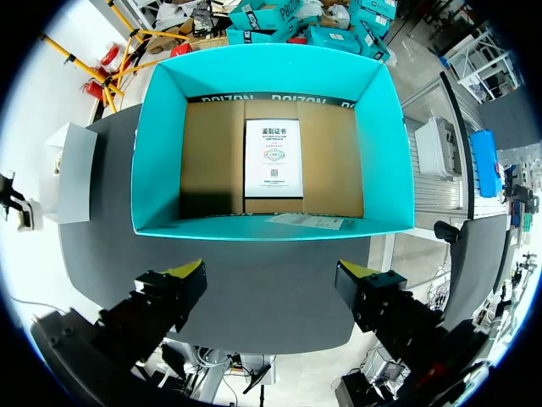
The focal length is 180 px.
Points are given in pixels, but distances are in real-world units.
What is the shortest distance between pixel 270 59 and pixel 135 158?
0.259 m

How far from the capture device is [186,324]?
350 mm

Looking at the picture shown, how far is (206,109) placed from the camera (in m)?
0.337

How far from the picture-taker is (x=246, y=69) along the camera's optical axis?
0.806ft

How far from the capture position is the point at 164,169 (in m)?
0.274

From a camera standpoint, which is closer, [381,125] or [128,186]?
[381,125]

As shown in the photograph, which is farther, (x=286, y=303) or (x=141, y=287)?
(x=286, y=303)

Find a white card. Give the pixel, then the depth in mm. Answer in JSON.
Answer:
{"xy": [273, 156], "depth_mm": 345}

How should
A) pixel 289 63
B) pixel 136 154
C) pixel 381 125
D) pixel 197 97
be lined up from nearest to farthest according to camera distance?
pixel 136 154 < pixel 289 63 < pixel 381 125 < pixel 197 97

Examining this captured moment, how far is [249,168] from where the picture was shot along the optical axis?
34.4 centimetres

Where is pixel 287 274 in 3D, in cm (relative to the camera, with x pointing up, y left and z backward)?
(-15.1, -3.1, -35.1)

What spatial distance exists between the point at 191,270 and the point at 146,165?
21.6cm

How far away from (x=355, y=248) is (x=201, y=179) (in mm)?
359

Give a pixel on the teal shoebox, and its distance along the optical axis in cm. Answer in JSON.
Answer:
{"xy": [153, 170], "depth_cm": 24.0}

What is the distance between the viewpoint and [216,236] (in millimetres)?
194

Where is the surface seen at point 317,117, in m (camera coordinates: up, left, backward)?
(0.180, -0.094, -0.342)

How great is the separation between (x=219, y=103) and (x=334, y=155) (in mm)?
274

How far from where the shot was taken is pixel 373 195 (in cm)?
30.6

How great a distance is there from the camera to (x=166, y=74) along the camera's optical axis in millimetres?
217
